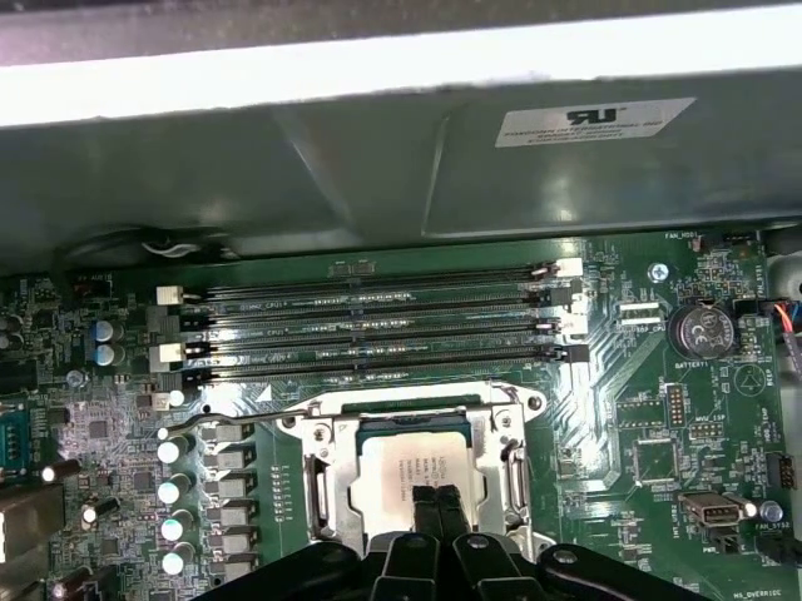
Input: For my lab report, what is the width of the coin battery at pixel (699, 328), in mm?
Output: 24 millimetres
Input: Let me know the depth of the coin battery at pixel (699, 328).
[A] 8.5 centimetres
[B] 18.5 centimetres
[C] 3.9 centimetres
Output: B
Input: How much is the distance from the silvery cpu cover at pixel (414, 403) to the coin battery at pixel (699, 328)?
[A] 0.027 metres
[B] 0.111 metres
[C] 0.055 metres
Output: B
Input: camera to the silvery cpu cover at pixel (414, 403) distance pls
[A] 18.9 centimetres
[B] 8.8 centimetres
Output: A
